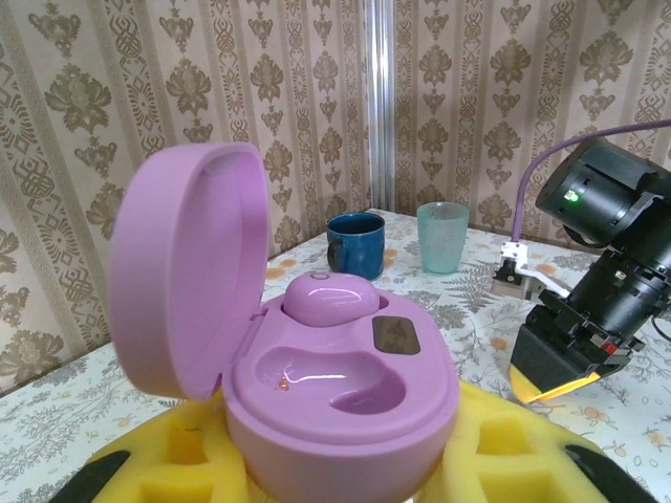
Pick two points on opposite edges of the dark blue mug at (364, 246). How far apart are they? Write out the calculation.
Actual span ≈ 8.5 cm
Opposite edges: (328, 246), (384, 246)
Span in pixels = 384 - 328 = 56 px
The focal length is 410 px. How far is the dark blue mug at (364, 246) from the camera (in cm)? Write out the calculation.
Distance = focal length · actual span / span in pixels = 410 · 8.5 / 56 = 62.2 cm
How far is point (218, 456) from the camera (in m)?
0.060
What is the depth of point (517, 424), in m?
0.068
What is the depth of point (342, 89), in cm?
79.3
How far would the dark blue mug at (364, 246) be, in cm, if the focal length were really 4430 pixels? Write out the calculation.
Distance = focal length · actual span / span in pixels = 4430 · 8.5 / 56 = 672.4 cm
